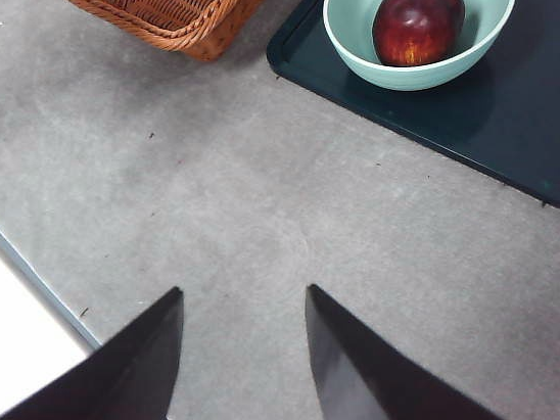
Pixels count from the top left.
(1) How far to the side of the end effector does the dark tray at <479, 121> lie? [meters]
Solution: right 0.162
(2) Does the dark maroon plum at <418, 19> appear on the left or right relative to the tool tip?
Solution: right
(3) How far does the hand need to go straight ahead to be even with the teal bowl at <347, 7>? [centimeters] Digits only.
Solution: 26.4
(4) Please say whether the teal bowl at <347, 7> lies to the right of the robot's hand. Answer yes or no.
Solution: Yes.
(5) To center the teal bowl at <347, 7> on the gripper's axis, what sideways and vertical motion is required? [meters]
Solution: right 0.078; up 0.075
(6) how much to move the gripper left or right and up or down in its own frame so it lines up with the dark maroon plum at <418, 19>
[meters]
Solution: right 0.113; up 0.067
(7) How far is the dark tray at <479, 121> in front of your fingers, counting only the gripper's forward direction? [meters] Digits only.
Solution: 0.208
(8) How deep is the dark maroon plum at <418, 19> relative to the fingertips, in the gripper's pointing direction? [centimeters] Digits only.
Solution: 21.3
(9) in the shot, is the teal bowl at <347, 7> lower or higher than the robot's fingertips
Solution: Higher.
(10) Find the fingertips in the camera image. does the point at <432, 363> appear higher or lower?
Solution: Lower.
